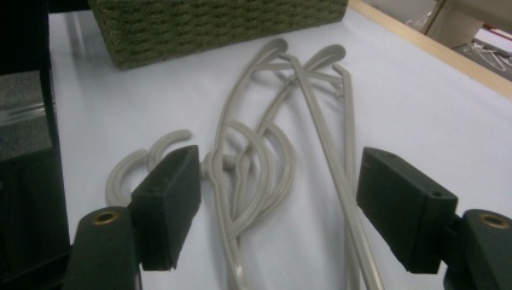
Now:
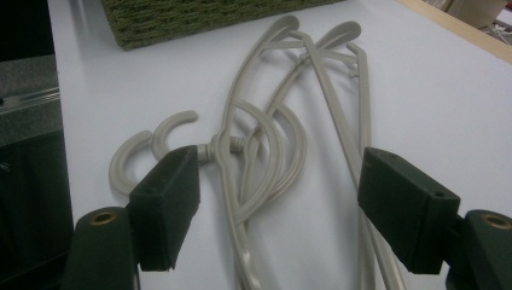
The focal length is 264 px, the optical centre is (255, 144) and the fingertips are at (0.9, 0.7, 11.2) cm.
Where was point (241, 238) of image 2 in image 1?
[233, 253]
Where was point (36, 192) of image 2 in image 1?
[31, 210]
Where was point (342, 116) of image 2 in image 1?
[328, 134]
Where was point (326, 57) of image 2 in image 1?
[313, 78]
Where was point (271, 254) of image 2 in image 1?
[262, 268]
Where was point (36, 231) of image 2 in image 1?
[31, 249]
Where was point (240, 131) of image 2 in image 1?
[233, 149]
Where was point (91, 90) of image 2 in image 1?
[87, 108]
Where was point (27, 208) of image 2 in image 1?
[21, 226]
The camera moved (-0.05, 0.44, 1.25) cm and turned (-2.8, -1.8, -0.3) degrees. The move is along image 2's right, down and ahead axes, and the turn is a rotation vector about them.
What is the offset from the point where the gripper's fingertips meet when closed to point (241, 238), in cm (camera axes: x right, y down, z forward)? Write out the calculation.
In image 1: (233, 253)
Lens distortion: small
Without the rotation = (233, 253) rotated by (2.8, 1.8, 0.3) degrees = (241, 238)
Disparity in x = 241 - 241 = 0 px, too small to triangulate
Depth by eye ≈ 18.2 cm
Right of the camera = (x - centre x) · depth / focal length = (241 - 255) · 18.2 / 264 = -1.0 cm
Down from the camera = (y - centre y) · depth / focal length = (238 - 144) · 18.2 / 264 = 6.5 cm
Offset = (right, down, depth) - fingertips = (-1.0, 6.5, 18.2) - (0.9, 0.7, 11.2) = (-1.9, 5.8, 7.0) cm
Between the fingers? no
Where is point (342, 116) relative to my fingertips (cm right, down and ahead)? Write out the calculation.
In image 1: (328, 134)
Lens distortion: small
Without the rotation = (328, 134) rotated by (2.8, 1.8, 0.3) degrees = (337, 121)
Disparity in x = 337 - 342 = -5 px, too small to triangulate
Depth by eye ≈ 25.8 cm
Right of the camera = (x - centre x) · depth / focal length = (342 - 255) · 25.8 / 264 = 8.5 cm
Down from the camera = (y - centre y) · depth / focal length = (116 - 144) · 25.8 / 264 = -2.7 cm
Offset = (right, down, depth) - fingertips = (8.5, -2.7, 25.8) - (0.9, 0.7, 11.2) = (7.6, -3.4, 14.6) cm
Between the fingers? no
